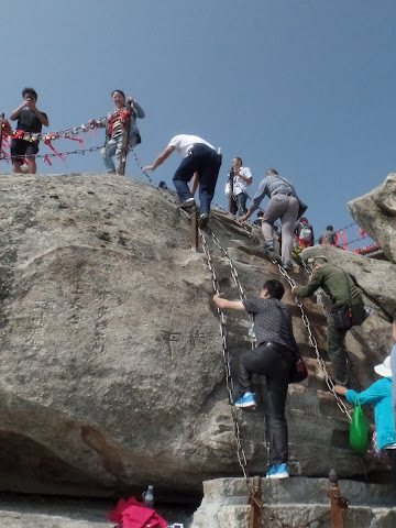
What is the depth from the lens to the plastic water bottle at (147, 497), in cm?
607.0
